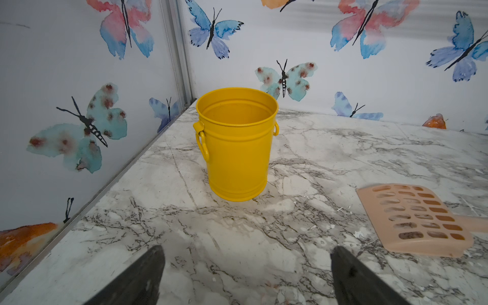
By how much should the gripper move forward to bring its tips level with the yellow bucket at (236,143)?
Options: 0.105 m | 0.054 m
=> 0.105 m
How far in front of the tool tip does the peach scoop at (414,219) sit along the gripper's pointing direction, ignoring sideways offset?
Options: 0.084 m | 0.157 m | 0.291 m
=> 0.084 m
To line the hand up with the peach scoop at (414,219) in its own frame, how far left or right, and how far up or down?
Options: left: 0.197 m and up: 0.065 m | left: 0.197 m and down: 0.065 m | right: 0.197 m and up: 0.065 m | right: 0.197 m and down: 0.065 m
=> right: 0.197 m and down: 0.065 m
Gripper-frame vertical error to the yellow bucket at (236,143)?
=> Up: 0.016 m
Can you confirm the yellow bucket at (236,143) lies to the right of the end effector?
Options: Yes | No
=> No
